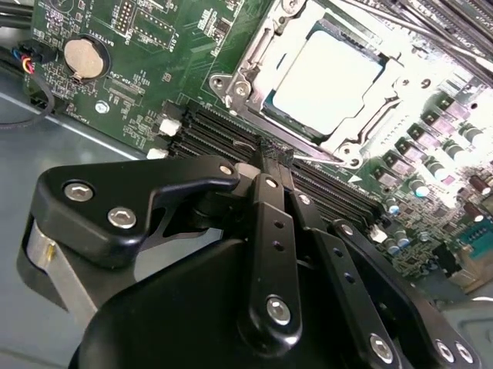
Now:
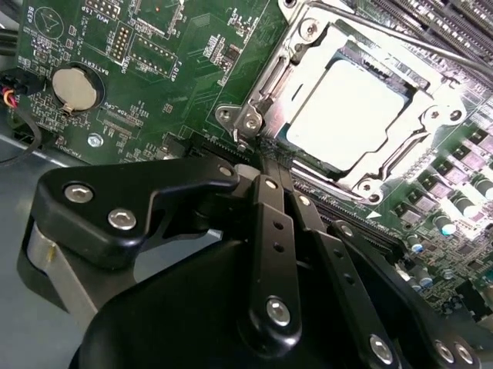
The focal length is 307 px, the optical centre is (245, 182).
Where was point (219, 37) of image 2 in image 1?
[212, 11]
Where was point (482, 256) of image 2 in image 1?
[455, 219]
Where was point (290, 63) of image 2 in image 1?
[275, 34]
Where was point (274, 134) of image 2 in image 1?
[261, 99]
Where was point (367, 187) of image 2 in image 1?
[347, 151]
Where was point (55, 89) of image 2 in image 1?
[66, 59]
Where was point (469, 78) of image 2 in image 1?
[437, 49]
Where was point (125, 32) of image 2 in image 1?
[128, 6]
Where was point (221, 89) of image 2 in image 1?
[214, 59]
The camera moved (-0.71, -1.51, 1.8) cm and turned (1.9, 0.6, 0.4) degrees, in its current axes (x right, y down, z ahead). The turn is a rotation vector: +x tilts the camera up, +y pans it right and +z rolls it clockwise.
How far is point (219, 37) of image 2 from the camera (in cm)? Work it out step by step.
In image 1: (212, 11)
Lens distortion: small
With the camera's turn undone = (212, 11) rotated by (-1.9, -0.6, -0.4) degrees = (208, 24)
Parallax in y = 24 - 37 = -13 px
Pixels from centre = 24 - 182 = -158 px
Depth = (focal length × move down - pixels from centre × move ahead) / parallax = (307 × (-1.51) - (-158) × 1.8) / (-13) = (-463.57 - (-284.4)) / (-13) = -179.17 / (-13) = 13.8 cm
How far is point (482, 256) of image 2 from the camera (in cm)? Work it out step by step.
In image 1: (455, 219)
Lens distortion: small
With the camera's turn undone = (455, 219) rotated by (-1.9, -0.6, -0.4) degrees = (452, 228)
Parallax in x = 452 - 482 = -30 px
Pixels from centre = 452 - 245 = 207 px
Depth = (focal length × move right - pixels from centre × move ahead) / parallax = (307 × (-0.71) - 207 × 1.8) / (-30) = (-217.97 - 372.6) / (-30) = -590.57 / (-30) = 19.7 cm
